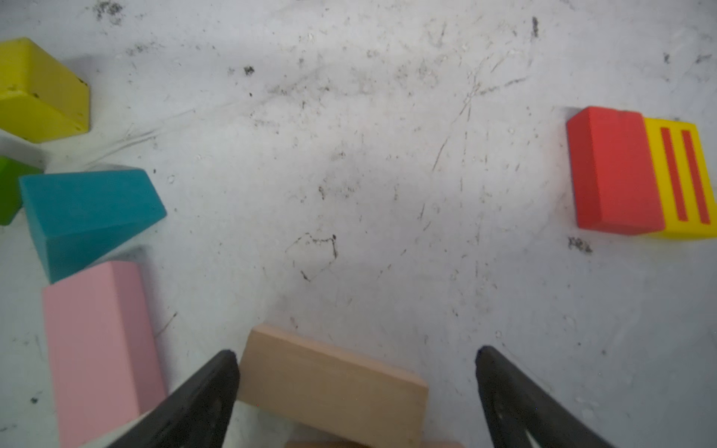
Between the teal wedge near <84, 210> and the pink block near <98, 340>, the object the gripper's fingertips would have to travel farther to reach is the teal wedge.
Relative to the gripper's fingertips, the more distant of the tan bar near <329, 383> and the red block near <613, 170> is the red block.
